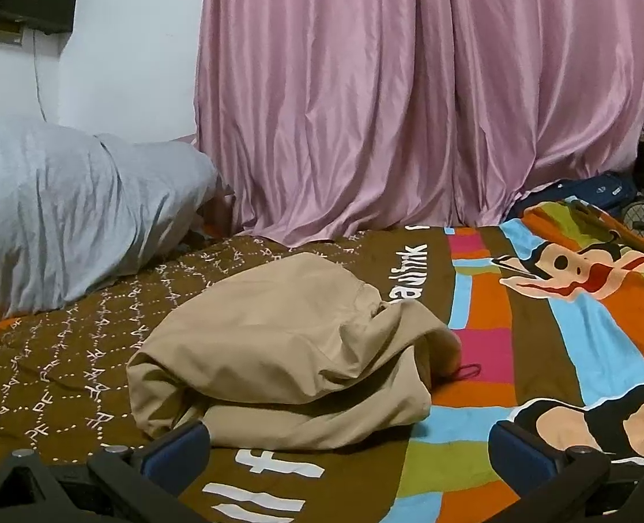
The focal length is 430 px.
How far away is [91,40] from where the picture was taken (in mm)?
1607

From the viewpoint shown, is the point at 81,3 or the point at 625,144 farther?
the point at 81,3

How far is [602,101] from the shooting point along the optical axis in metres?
1.238

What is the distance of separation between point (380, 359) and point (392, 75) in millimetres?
1155

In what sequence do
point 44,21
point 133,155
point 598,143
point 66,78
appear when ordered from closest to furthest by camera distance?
1. point 133,155
2. point 598,143
3. point 44,21
4. point 66,78

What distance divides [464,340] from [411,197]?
92.6cm

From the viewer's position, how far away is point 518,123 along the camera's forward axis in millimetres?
1288

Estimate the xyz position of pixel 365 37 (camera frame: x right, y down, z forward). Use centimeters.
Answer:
(12.3, -70.2, 120.7)

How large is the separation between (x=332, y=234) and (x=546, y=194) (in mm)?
727

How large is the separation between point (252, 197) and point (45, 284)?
0.843 m

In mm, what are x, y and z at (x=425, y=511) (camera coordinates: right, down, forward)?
(56, 136, 202)

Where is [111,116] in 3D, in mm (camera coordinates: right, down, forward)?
(-924, -664, 1663)

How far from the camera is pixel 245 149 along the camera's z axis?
143.1 centimetres

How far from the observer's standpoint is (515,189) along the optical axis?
1.295 m

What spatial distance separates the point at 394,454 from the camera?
0.938 ft

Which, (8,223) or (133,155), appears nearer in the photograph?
(8,223)

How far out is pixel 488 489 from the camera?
0.208 meters

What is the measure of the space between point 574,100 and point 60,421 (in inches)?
63.58

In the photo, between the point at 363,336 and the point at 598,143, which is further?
the point at 598,143

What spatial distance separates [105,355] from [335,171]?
2.764 feet

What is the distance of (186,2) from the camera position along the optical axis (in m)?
1.475

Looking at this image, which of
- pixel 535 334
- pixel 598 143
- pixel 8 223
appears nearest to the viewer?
pixel 535 334

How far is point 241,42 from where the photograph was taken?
4.432ft
